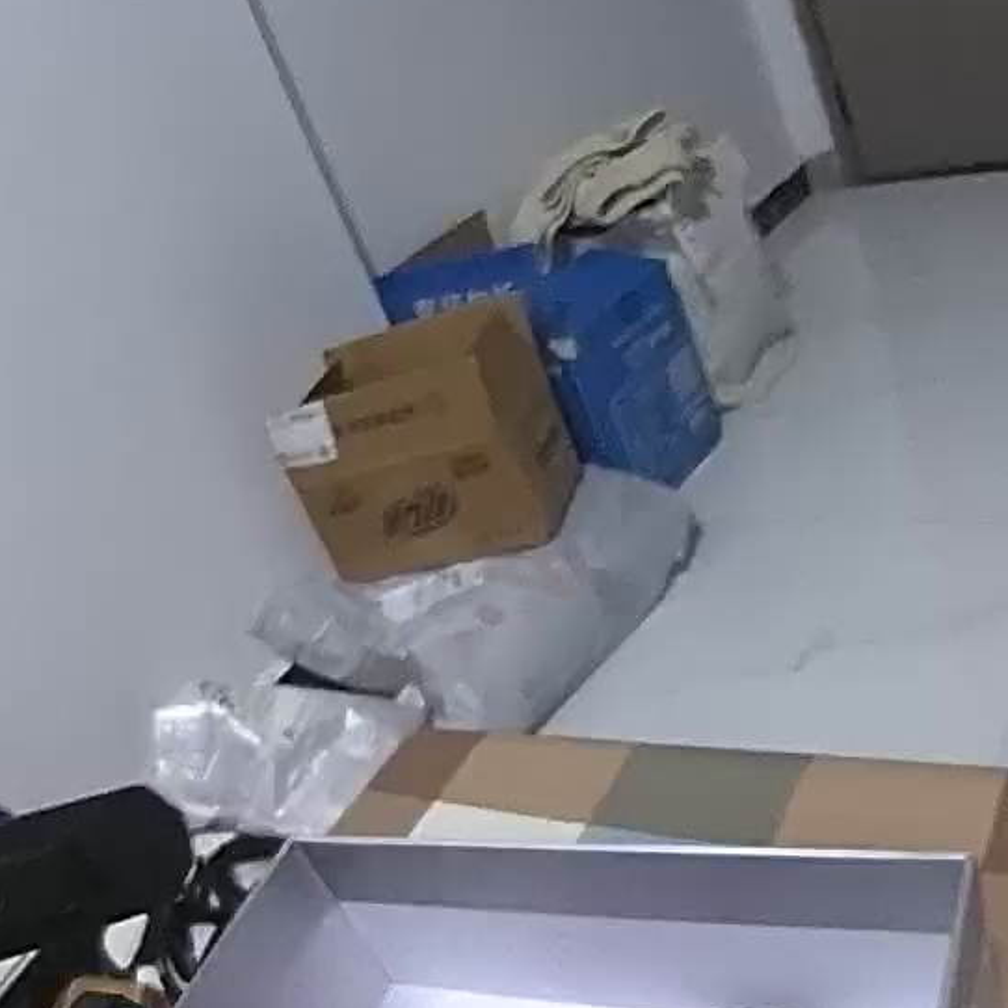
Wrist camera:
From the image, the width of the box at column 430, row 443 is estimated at 29.0 cm.
